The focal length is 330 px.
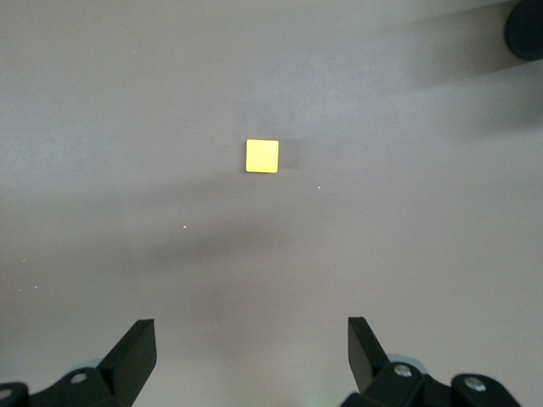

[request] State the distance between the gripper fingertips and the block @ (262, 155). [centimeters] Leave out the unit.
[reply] 37.1
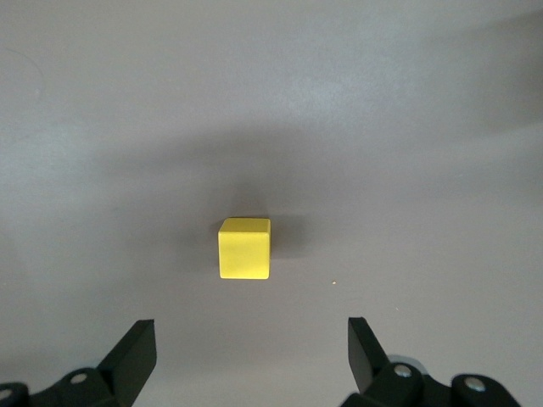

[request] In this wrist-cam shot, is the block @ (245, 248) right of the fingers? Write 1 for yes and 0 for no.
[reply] 0
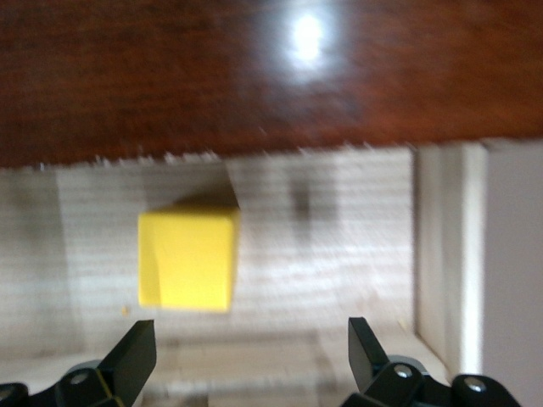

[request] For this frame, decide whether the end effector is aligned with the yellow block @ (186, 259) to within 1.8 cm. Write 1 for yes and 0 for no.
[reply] 0
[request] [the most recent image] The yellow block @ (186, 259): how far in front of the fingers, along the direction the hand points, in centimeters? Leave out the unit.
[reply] 1.0
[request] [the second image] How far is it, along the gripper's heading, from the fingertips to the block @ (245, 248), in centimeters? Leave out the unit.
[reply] 15.6
